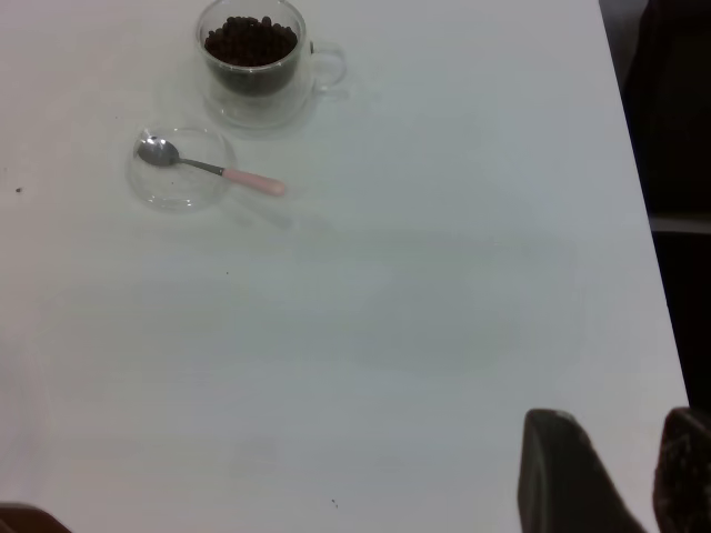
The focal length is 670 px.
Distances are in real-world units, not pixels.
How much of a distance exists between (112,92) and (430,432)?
15.46 inches

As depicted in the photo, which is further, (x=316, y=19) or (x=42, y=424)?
(x=316, y=19)

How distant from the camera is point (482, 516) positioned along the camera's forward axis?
439 mm

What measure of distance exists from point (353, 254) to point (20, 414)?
25.8 centimetres

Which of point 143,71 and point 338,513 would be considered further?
point 143,71

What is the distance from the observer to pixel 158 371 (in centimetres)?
47.4

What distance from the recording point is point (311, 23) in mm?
642

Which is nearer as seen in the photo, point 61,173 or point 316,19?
point 61,173

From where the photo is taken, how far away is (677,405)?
481 mm

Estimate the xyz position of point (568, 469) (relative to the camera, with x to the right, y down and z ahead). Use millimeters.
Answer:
(32, 29, 100)

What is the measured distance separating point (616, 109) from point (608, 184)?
86mm

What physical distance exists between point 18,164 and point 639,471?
0.519m

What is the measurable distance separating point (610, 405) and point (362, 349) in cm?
17.8

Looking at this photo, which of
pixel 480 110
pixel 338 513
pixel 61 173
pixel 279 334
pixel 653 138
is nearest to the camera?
pixel 338 513

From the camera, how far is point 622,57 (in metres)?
0.805

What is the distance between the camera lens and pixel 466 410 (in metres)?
0.472

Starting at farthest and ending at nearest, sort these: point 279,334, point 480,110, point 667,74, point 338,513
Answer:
point 667,74, point 480,110, point 279,334, point 338,513

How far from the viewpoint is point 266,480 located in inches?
17.43

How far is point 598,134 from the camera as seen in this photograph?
0.596 meters

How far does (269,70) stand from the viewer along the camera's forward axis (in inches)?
20.64

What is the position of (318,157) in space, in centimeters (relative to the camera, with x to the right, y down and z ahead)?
(-2.6, -9.8, 56.9)

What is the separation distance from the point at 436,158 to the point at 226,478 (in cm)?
30.8

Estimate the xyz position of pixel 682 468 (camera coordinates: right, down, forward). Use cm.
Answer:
(5.9, 3.4, 12.0)
